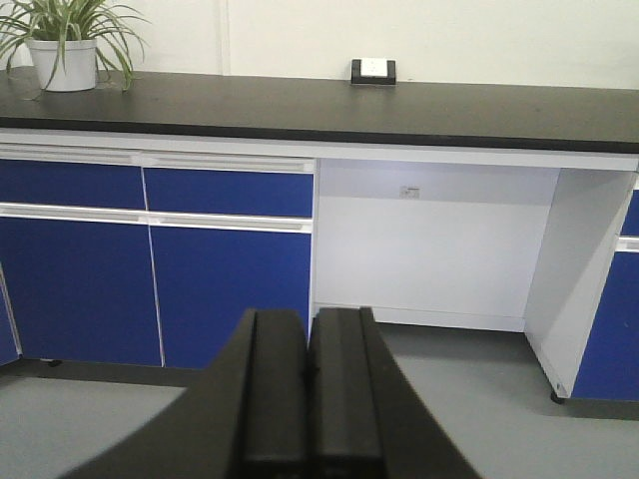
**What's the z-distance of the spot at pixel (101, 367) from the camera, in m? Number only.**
1.47

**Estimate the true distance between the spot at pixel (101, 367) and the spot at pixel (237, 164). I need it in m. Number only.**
0.80

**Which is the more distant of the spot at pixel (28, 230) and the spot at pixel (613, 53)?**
spot at pixel (613, 53)

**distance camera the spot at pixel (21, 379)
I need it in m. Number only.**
1.41

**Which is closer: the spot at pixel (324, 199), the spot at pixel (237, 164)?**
spot at pixel (237, 164)

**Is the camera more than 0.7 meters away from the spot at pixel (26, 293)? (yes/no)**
yes

